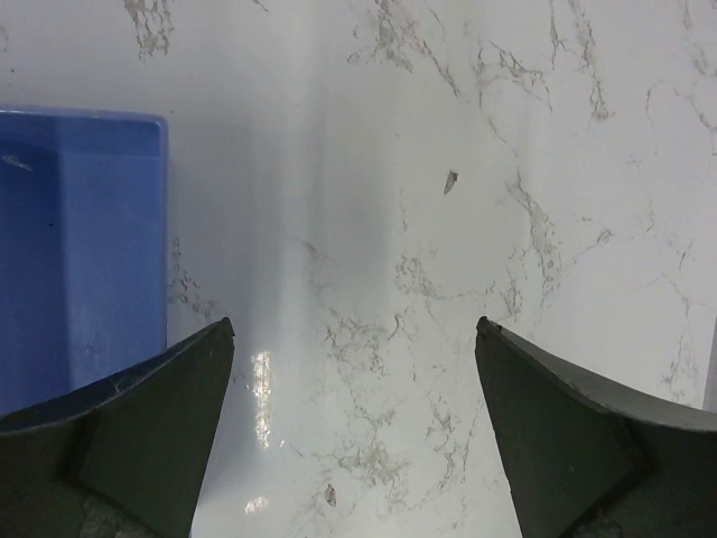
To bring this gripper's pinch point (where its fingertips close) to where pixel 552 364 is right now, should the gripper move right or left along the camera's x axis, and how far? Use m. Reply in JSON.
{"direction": "right", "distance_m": 0.047}

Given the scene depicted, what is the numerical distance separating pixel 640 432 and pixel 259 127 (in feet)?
0.586

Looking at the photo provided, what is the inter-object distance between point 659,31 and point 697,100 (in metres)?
0.052

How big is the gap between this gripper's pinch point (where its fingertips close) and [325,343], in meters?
0.071

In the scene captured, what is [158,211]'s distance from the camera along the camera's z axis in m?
0.183

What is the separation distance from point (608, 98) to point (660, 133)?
4.7 cm

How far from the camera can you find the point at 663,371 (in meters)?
0.297

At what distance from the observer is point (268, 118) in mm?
195

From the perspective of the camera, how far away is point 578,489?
3.18 inches

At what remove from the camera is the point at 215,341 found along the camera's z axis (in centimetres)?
13.4

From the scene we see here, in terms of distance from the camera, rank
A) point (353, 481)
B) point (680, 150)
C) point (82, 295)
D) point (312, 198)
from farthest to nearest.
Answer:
point (680, 150), point (353, 481), point (312, 198), point (82, 295)

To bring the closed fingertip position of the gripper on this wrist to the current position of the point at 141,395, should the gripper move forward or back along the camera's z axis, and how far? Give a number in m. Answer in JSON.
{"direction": "back", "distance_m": 0.060}

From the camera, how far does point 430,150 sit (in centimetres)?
22.2

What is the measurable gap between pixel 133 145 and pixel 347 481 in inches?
7.50

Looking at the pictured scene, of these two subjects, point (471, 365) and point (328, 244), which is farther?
point (471, 365)

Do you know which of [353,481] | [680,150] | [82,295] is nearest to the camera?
[82,295]

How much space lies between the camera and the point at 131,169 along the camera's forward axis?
7.02 inches

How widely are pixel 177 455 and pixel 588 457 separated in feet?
0.296

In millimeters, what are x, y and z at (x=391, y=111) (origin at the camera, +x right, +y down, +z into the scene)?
(17, -77, 213)

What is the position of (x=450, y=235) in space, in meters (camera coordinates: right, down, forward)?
(0.050, -0.018, 0.231)

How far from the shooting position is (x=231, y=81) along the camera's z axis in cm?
18.8

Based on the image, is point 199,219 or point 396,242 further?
point 396,242

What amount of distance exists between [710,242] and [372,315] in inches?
9.78

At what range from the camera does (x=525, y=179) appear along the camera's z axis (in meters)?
0.242

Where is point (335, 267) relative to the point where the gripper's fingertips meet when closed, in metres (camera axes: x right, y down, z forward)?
(-0.008, -0.022, 0.064)

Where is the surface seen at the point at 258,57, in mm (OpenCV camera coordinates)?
(-43, -93, 190)

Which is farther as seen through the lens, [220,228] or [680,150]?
[680,150]
